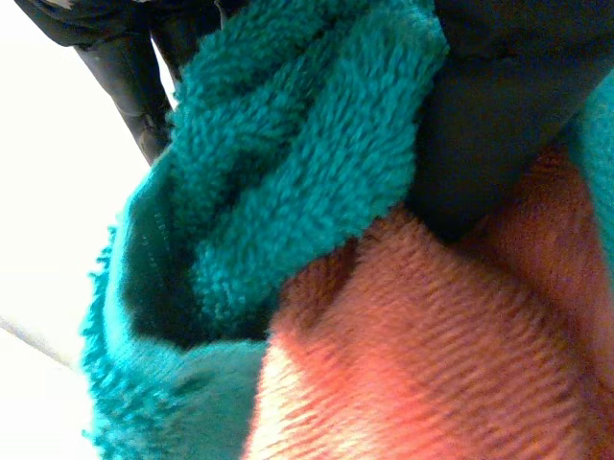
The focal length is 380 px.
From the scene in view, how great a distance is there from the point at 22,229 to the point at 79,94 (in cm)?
17.4

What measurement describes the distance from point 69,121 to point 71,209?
106 mm

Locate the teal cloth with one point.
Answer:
(289, 163)

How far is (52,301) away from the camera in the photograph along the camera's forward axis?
44.4 cm

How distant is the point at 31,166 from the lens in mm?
439

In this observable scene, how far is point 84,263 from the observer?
0.452 meters

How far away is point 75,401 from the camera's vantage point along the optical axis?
0.420 m

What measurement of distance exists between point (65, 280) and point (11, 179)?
5.19 inches

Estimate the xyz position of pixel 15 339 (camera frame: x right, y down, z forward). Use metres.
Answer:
(-0.339, 0.124, 0.433)

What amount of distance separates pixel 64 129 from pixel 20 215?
0.113 metres

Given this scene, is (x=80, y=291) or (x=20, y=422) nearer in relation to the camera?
(x=20, y=422)

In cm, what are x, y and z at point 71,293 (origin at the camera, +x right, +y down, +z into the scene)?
(-28.4, 7.3, 44.9)

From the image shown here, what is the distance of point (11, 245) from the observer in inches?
17.12

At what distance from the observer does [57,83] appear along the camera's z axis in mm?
444

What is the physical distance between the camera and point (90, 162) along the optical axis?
0.453 metres

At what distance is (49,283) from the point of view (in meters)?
0.444
